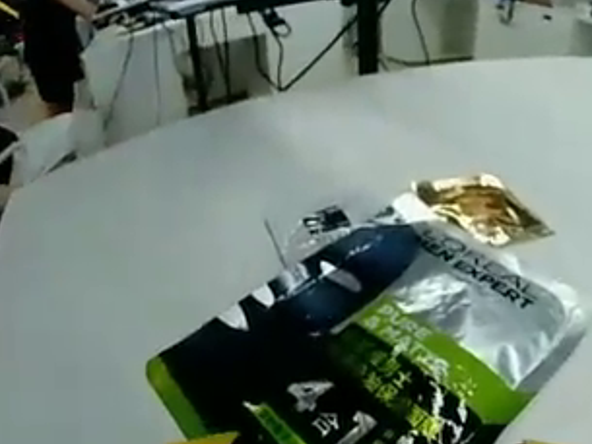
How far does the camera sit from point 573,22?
182 centimetres.
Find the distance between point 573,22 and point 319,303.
259 centimetres.
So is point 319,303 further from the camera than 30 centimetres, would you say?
No.
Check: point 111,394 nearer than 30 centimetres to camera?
Yes.
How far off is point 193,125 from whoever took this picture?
40 centimetres.
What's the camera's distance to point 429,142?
30 centimetres.
